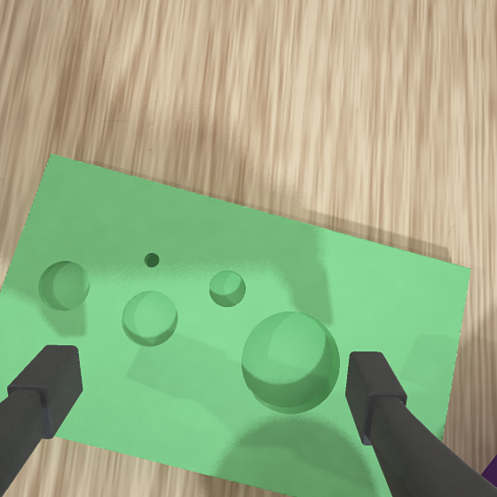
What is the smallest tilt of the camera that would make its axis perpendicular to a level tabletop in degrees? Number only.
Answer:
10
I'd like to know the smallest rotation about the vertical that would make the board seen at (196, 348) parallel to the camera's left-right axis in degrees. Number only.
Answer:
15
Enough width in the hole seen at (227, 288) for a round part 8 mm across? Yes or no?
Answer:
yes
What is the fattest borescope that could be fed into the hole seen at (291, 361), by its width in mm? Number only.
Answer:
39
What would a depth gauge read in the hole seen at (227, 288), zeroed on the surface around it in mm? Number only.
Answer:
6
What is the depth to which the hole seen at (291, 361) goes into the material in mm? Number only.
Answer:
10
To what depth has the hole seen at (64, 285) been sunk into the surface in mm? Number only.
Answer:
4
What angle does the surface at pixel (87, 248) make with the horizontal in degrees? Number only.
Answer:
0
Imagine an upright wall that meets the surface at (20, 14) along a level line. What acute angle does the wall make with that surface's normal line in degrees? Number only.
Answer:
0
